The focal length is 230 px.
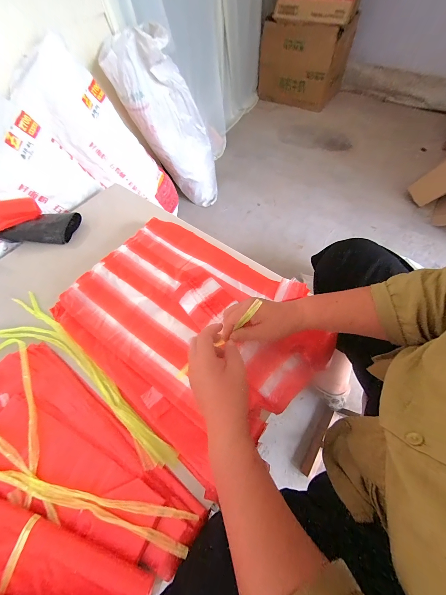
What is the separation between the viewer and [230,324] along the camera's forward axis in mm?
367

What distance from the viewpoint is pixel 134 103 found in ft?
2.95

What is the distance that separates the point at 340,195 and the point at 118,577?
1582 millimetres

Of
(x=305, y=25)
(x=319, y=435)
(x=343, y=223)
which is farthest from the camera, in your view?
(x=305, y=25)

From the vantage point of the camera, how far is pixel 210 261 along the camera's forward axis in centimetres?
54.1

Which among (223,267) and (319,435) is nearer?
(223,267)

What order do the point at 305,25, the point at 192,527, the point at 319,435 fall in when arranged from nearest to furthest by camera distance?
the point at 192,527, the point at 319,435, the point at 305,25

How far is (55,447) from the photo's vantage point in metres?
0.38

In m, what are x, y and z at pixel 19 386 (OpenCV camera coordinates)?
(-0.387, 0.170, 0.430)

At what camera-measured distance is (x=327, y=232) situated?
1.18 metres

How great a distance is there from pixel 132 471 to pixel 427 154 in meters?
2.09

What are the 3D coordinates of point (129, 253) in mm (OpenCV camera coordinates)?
(-223, -106, 543)

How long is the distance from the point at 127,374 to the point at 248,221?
1059 mm

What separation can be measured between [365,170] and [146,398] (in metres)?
1.77

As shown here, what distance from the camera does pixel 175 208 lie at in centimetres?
116.0

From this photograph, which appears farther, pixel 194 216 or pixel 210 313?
pixel 194 216

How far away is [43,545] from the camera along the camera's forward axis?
0.31 m

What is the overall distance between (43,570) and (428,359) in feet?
1.81

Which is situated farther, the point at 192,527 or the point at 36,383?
the point at 36,383

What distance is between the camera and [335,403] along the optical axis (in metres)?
0.70

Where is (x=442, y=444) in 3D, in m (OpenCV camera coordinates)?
(0.215, 0.144, 0.222)

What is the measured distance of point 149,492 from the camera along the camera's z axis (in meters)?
0.34

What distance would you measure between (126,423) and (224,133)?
70.13 inches
